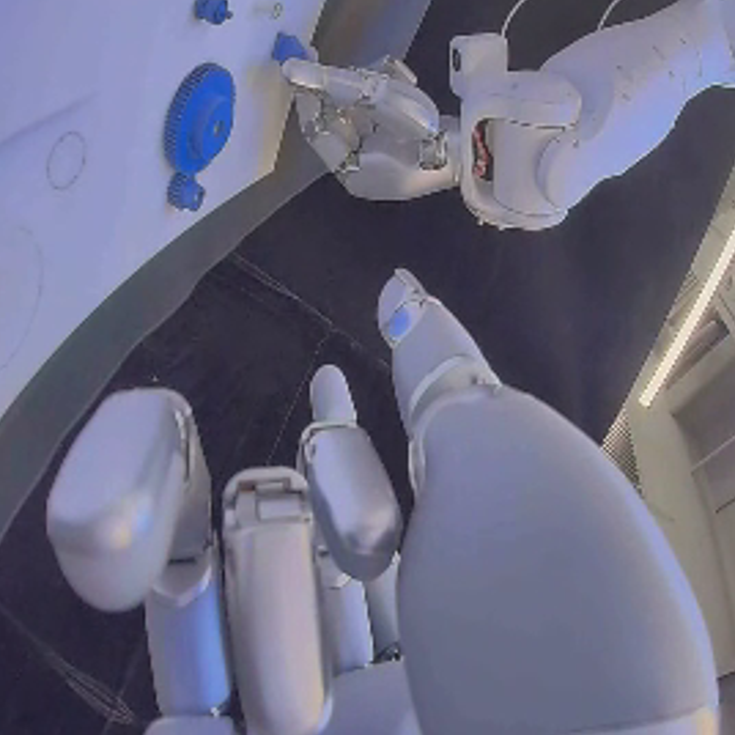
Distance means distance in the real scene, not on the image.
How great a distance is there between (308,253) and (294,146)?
0.627 metres

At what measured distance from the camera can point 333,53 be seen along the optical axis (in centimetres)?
37.3

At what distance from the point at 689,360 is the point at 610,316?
2.082 m

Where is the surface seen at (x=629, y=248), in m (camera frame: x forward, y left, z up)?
(1.004, -0.837, 0.349)

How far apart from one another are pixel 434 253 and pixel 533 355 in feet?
1.375

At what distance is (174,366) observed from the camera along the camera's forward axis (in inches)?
30.70

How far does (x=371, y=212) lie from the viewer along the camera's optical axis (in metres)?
1.030

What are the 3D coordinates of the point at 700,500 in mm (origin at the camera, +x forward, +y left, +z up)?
(1917, -2449, -719)

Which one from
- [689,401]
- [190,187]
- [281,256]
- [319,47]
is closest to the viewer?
[190,187]

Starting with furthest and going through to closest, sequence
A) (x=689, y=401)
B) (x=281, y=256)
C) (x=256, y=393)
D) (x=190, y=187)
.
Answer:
1. (x=689, y=401)
2. (x=281, y=256)
3. (x=256, y=393)
4. (x=190, y=187)

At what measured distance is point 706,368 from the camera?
219.0 centimetres

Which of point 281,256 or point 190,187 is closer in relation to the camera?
point 190,187

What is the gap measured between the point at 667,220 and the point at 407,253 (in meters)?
0.901

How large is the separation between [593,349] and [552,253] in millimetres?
314

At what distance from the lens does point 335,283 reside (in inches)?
42.32

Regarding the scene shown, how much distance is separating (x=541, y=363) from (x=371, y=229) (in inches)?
25.28

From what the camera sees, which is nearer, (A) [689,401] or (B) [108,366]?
(B) [108,366]

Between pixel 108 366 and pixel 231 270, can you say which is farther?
pixel 231 270

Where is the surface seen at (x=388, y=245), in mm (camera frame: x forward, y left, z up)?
(1060, -54, 283)

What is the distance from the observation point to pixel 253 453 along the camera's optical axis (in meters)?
0.791

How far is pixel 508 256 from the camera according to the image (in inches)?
41.43

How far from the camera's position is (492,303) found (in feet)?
3.583

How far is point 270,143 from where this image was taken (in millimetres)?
360
